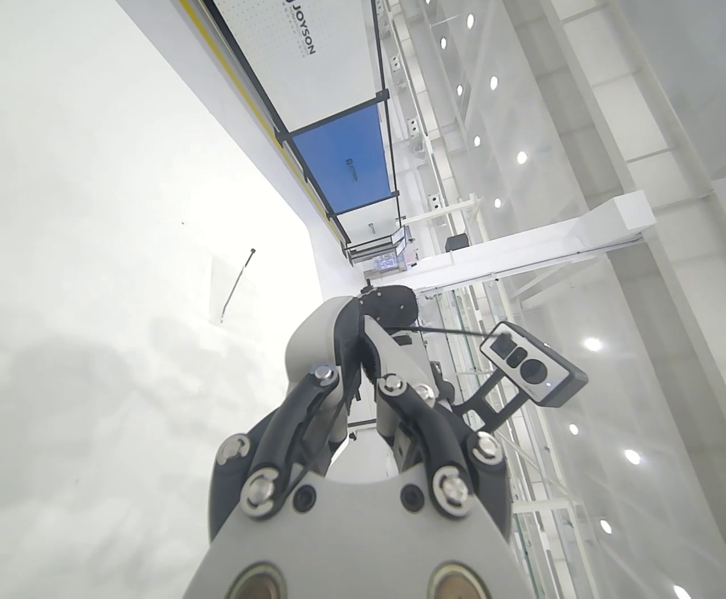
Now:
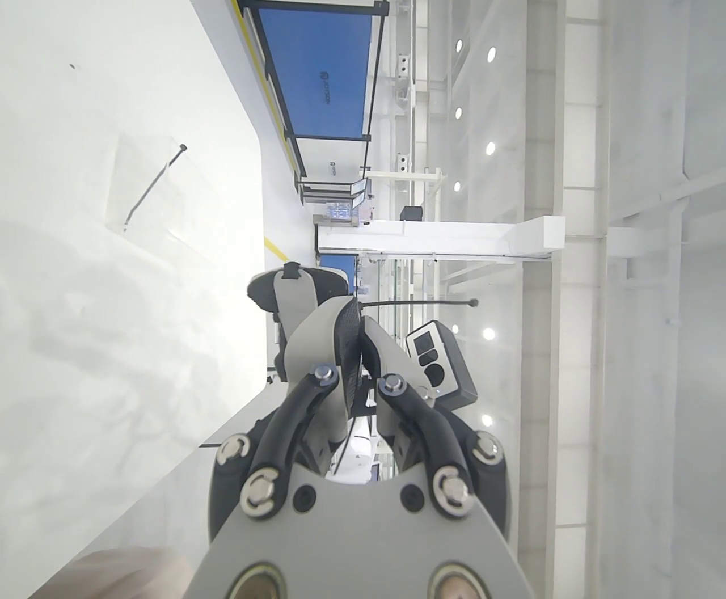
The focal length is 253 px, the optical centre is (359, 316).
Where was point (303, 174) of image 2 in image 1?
[348, 242]
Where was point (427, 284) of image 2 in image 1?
[495, 306]
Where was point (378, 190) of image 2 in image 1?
[418, 233]
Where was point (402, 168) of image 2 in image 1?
[436, 206]
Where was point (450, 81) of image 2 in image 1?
[461, 120]
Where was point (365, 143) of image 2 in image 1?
[395, 198]
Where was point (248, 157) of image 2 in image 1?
[300, 242]
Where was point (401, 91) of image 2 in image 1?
[417, 145]
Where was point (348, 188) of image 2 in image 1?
[389, 240]
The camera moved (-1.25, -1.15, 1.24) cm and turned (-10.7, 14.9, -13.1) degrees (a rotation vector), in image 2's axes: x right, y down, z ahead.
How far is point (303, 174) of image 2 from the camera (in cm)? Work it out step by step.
In image 1: (348, 242)
Lens distortion: small
Without the rotation = (348, 242) rotated by (10.7, -14.9, 13.1) degrees = (302, 174)
Shift in x = 302 - 303 = -1 px, too small to triangulate
Depth by eye ≈ 345.3 cm
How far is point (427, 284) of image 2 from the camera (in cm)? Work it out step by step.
In image 1: (495, 306)
Lens distortion: small
Without the rotation = (495, 306) rotated by (10.7, -14.9, 13.1) degrees = (425, 283)
Shift in x = 425 - 427 = -2 px, too small to triangulate
Depth by eye ≈ 527.8 cm
